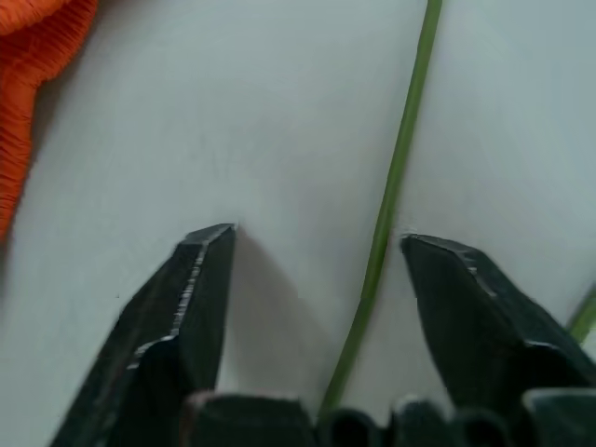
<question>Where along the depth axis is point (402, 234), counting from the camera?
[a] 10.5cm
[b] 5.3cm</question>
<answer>a</answer>
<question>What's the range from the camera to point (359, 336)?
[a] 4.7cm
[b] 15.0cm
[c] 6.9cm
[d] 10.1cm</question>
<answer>d</answer>
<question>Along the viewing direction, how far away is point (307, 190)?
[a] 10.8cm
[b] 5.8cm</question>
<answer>a</answer>
